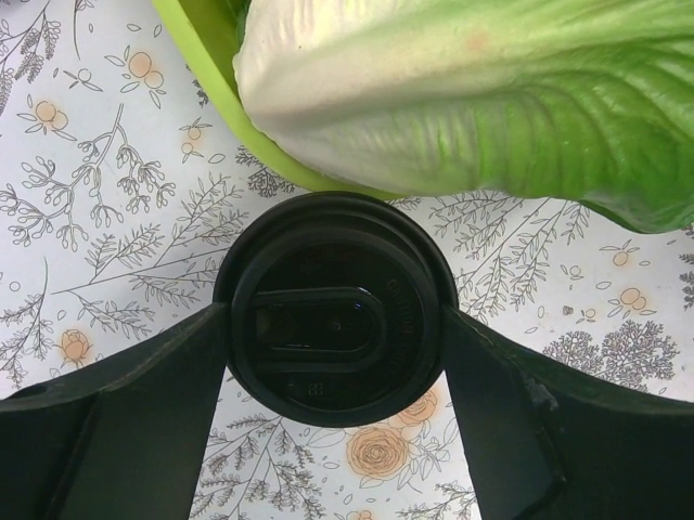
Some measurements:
How wide does the hand have to open to take the black lid at (x=336, y=286)? Use inches. No need to be exact.
=> About 3 inches, judging by the image.
